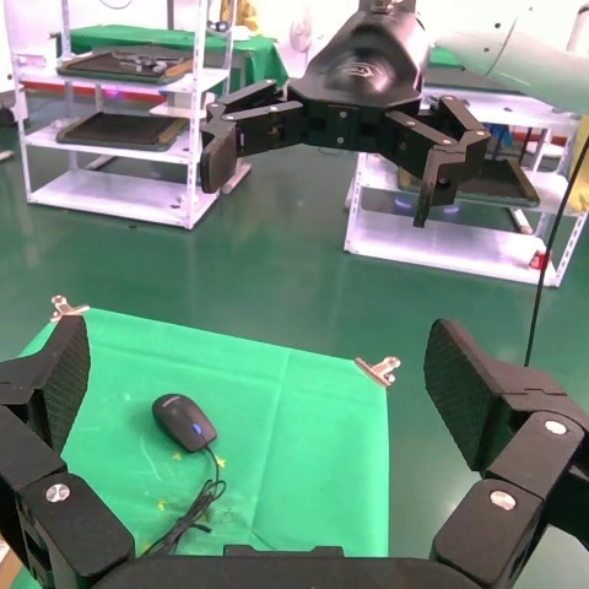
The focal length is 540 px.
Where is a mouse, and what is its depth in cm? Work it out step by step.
Pixel: (182, 420)
Opposite edges: (159, 397), (207, 445)
Size in pixels = √((207 - 159)² + (445 - 397)²) = 68 px
Physical size ≈ 9.2 cm
Depth = focal length · physical size / size in pixels = 540 · 9.2 / 68 = 73.1 cm
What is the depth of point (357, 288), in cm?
218.7
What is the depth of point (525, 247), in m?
2.468
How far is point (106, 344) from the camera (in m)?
0.876
